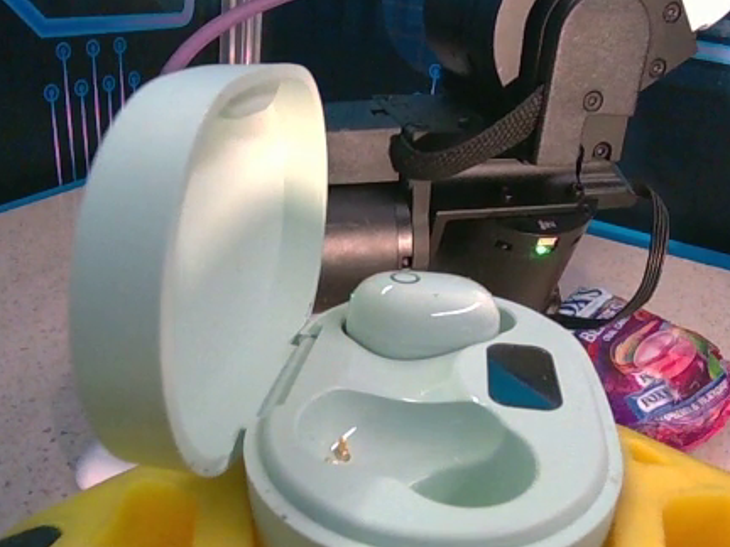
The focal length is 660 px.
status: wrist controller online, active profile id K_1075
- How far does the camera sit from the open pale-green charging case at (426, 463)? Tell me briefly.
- Roughly 0.067 metres.
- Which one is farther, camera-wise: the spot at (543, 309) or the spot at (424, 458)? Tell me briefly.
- The spot at (543, 309), by depth.
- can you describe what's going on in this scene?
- an open pale green earbud case sits up close between yellow gripper fingers, with one earbud in place and the other slot empty. behind it there's a dark robot arm with cables and a small green light, plus a colorful purple and pink packet on a speckled tabletop. the wall at the back is dark with glowing circuit-like designs.
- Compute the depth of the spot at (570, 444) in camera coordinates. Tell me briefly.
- Depth: 0.065 metres.
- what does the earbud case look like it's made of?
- it looks like smooth, hard plastic.
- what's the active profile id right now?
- the active profile id is K_1075.
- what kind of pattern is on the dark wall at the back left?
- blue and pink circuit-style lines ending in small circles
